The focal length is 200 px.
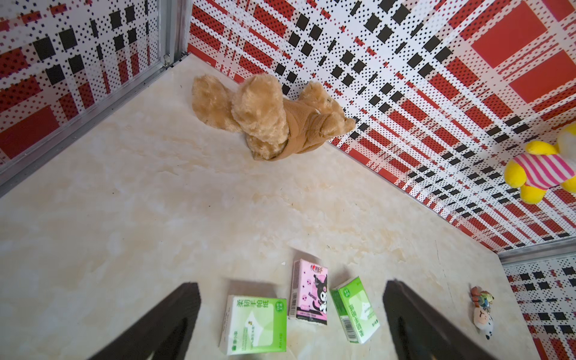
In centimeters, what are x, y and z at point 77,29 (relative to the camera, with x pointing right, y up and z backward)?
(-27.7, 17.9, -26.2)

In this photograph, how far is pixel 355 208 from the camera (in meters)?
0.468

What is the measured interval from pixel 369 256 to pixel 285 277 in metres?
0.199

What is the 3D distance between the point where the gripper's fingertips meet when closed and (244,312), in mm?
183

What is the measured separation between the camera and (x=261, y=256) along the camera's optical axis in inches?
12.17

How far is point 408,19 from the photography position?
0.358 meters

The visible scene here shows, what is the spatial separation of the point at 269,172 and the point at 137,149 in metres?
0.212

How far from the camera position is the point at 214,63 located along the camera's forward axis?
1.576ft

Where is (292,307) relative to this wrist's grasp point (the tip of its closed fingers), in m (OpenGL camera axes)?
(0.003, -0.120, -0.187)

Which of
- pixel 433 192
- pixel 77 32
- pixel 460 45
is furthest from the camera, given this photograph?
pixel 433 192

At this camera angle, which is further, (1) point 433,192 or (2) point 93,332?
(1) point 433,192

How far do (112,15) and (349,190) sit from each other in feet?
1.695

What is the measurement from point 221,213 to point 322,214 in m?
0.199

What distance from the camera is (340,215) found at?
0.431m

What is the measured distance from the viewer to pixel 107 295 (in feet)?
0.695

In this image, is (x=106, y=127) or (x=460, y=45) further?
(x=460, y=45)

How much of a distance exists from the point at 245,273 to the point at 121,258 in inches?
5.82

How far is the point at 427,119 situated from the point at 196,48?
1.846 ft

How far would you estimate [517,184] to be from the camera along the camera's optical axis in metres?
0.427

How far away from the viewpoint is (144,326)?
6.7cm

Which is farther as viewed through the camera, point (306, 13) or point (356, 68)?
point (356, 68)

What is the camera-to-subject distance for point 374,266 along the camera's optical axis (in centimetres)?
41.0

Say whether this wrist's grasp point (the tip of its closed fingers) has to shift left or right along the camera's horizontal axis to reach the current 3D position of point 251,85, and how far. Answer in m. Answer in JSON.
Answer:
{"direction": "left", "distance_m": 0.045}

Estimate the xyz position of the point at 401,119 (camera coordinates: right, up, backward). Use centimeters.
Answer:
(27.4, 13.2, -49.6)

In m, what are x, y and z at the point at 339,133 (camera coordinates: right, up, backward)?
(0.084, 0.069, -0.344)

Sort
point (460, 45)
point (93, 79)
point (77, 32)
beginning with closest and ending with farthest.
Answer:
1. point (77, 32)
2. point (93, 79)
3. point (460, 45)

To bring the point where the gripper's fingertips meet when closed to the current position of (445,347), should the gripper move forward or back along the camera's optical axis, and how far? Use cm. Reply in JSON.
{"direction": "back", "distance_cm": 3.5}
